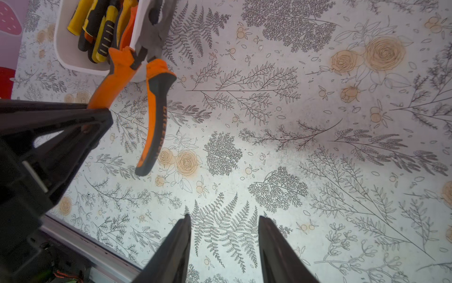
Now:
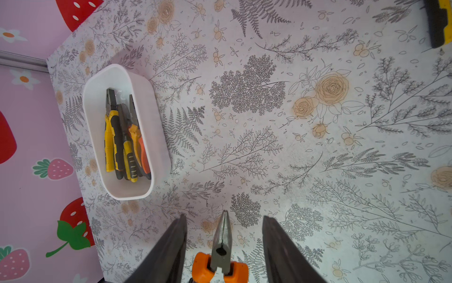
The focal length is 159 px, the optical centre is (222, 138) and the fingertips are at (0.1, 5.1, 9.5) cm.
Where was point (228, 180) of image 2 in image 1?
[217, 112]
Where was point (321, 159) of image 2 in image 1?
[336, 126]
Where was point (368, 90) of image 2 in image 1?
[421, 70]
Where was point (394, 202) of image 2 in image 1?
[393, 202]
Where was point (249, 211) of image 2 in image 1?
[226, 157]
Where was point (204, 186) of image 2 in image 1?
[185, 109]
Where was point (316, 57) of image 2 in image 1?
[383, 12]
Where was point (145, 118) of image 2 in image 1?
out of view
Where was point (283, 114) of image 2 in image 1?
[317, 60]
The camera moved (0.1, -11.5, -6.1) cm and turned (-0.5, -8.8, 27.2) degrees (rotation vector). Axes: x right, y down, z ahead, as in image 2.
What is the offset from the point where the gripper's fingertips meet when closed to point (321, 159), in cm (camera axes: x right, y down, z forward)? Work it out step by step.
In image 1: (336, 126)
Lens distortion: small
Without the rotation = (336, 126) rotated by (0.5, 8.8, -27.2) degrees = (355, 59)
Parallax in y = 59 - 159 = -100 px
Pixels from centre = 59 - 138 = -79 px
Depth = (focal length * move down - pixels from centre * move ahead) / parallax = (159 * (-11.5) - (-79) * (-6.1)) / (-100) = (-1828.5 - 481.9) / (-100) = -2310.4 / (-100) = 23.1 cm
Right of the camera ~ 14.3 cm
Down from the camera ~ 2.8 cm
From the fingertips = (right, down, depth) - fingertips = (14.3, 2.8, 23.1) - (0.1, 5.1, 9.5) = (14.2, -2.3, 13.6) cm
If I closed now, would that point be between the fingertips? no
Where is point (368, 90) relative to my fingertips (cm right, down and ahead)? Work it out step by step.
In image 1: (421, 70)
Lens distortion: small
Without the rotation = (421, 70) rotated by (0.5, 8.8, -27.2) degrees = (427, -56)
Parallax in y = -56 - 90 = -146 px
Pixels from centre = -56 - 138 = -194 px
Depth = (focal length * move down - pixels from centre * move ahead) / parallax = (159 * (-11.5) - (-194) * (-6.1)) / (-146) = (-1828.5 - 1183.4) / (-146) = -3011.9 / (-146) = 20.6 cm
Right of the camera ~ 18.9 cm
Down from the camera ~ -5.8 cm
From the fingertips = (right, down, depth) - fingertips = (18.9, -5.8, 20.6) - (0.1, 5.1, 9.5) = (18.8, -10.9, 11.1) cm
If I closed now, would that point be between the fingertips? no
